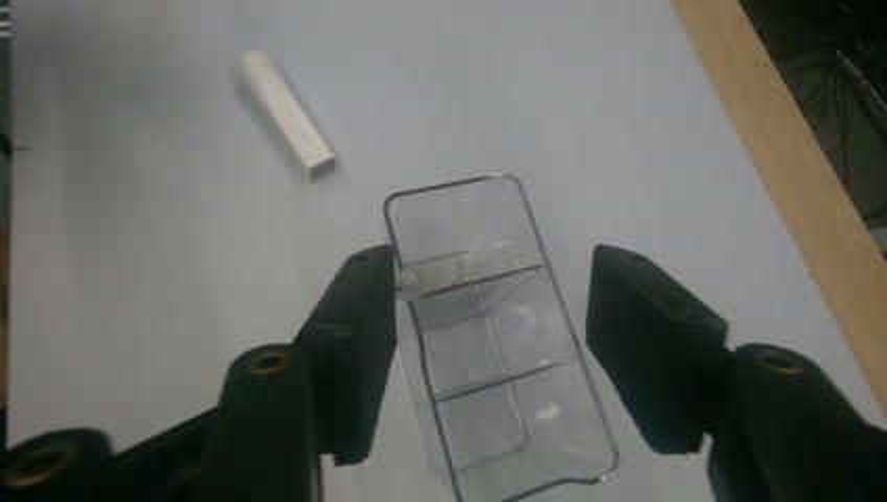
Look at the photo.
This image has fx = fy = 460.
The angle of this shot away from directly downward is 21°.
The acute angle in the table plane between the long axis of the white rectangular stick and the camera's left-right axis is 54°.
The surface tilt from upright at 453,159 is 90°.
